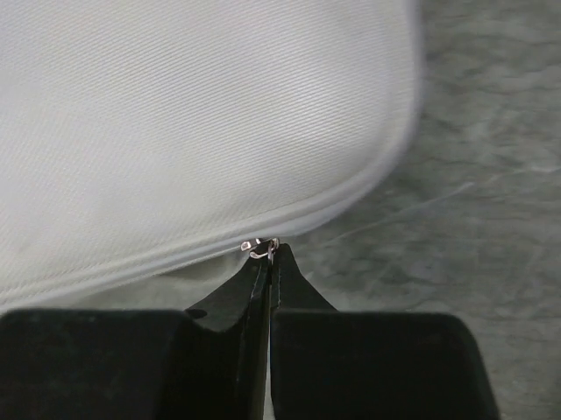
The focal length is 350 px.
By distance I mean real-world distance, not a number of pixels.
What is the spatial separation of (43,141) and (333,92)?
16.2 centimetres

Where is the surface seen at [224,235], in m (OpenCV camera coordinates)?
(-0.034, 0.015, 0.189)

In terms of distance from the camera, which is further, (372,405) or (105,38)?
(105,38)

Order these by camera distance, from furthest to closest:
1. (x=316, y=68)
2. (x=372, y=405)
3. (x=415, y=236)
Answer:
(x=415, y=236) → (x=316, y=68) → (x=372, y=405)

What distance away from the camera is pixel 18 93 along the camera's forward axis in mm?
187

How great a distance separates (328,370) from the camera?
3.0 cm

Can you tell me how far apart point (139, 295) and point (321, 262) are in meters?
0.114

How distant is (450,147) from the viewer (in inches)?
7.63

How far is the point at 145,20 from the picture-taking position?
0.583 feet

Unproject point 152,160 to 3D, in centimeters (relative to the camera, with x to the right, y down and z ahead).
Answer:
(-7.4, -2.6, 18.9)

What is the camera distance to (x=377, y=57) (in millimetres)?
177

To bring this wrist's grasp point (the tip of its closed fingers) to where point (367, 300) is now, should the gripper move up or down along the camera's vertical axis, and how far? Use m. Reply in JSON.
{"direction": "down", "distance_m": 0.038}

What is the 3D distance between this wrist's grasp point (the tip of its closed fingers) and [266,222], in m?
0.036

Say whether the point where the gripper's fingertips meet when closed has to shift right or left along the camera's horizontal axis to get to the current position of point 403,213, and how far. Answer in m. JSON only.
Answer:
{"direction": "right", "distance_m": 0.073}

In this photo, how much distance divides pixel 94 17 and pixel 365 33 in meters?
0.142

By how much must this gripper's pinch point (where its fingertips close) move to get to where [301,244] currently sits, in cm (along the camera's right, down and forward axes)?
(1.4, 0.3, 5.6)

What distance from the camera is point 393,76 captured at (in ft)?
0.587

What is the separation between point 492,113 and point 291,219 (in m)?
0.126

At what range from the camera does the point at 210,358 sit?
1.82 inches

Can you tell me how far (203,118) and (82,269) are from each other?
11.1cm

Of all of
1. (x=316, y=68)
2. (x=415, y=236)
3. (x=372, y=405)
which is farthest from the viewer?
(x=415, y=236)

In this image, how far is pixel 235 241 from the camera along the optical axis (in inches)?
7.33

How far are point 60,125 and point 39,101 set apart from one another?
0.016 m

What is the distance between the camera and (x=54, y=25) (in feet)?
0.591

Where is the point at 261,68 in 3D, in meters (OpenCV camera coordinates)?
(-0.013, -0.072, 0.177)

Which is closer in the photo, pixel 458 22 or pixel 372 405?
pixel 372 405
